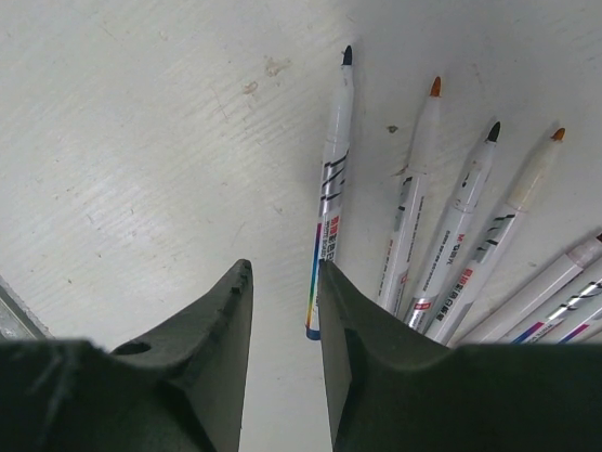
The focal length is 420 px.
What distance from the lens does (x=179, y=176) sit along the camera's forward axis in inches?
7.64

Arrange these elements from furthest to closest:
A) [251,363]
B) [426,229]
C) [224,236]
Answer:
[251,363] → [224,236] → [426,229]

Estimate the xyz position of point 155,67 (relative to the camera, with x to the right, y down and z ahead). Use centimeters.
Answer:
(-6.2, -6.7, 17.5)

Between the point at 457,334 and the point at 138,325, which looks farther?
the point at 138,325

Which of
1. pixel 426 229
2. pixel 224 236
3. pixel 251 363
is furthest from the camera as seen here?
pixel 251 363

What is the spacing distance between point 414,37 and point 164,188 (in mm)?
126

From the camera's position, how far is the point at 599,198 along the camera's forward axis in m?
0.168

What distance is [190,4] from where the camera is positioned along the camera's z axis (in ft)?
0.532

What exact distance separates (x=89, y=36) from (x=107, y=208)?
8.0 centimetres

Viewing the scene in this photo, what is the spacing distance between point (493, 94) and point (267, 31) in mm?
89

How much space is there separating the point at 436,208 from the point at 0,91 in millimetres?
206

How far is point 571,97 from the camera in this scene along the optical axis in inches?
6.11

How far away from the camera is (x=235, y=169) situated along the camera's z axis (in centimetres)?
18.8

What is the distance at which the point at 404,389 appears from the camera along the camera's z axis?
48 millimetres

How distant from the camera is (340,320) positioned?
0.092 m

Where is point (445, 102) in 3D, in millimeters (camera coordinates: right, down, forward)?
(56, -48, 163)

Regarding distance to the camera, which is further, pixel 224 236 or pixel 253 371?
pixel 253 371

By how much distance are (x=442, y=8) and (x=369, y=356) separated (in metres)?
0.134

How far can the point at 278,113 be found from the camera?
17.4 cm

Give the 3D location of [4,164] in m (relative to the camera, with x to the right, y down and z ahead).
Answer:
(-0.150, -0.031, 0.207)

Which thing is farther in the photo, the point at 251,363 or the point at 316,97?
the point at 251,363

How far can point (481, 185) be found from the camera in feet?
0.549

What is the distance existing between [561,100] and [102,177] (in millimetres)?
199
